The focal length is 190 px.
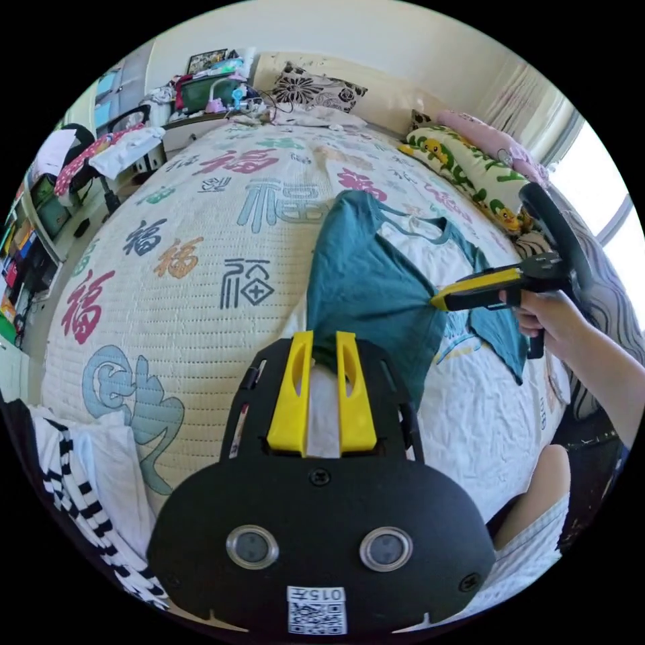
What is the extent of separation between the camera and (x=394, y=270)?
0.31 meters

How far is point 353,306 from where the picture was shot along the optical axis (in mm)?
260

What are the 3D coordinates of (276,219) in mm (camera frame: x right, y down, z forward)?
(-90, -198, 301)

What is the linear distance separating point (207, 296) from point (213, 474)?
0.23m

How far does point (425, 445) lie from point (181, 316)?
36.9 cm

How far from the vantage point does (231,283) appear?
0.23 m

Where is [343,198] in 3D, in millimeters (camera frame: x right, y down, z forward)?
(35, -264, 327)

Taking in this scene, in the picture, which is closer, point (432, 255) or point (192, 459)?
point (192, 459)

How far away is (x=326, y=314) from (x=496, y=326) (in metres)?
0.41

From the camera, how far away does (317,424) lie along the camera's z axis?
0.19 meters

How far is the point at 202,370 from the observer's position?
0.18 meters

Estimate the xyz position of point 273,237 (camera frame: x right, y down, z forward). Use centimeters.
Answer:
(-8.7, -15.0, 28.1)

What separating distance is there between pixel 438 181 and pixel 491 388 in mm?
1121

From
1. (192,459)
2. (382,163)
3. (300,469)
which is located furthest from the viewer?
(382,163)

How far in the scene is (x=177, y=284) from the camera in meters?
0.21

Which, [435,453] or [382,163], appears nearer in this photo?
[435,453]

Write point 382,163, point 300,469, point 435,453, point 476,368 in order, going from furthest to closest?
point 382,163 → point 476,368 → point 435,453 → point 300,469

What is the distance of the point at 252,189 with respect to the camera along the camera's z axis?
0.33 m

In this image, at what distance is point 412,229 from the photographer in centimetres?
39.9

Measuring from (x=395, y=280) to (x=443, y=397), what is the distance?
0.669 feet

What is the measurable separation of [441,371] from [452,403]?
0.181 ft

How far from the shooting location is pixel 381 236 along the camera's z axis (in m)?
0.34
